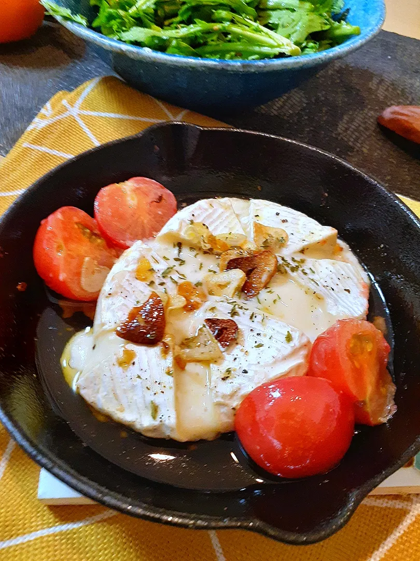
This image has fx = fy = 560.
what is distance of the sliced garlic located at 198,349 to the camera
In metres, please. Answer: 0.195 m
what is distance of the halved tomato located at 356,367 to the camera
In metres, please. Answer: 0.189 m
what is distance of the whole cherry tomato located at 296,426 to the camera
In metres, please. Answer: 0.172 m
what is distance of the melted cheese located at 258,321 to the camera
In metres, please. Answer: 0.202 m
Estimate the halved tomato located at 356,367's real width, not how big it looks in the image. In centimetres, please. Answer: 3.7 cm
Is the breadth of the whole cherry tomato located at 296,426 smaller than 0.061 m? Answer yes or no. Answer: yes
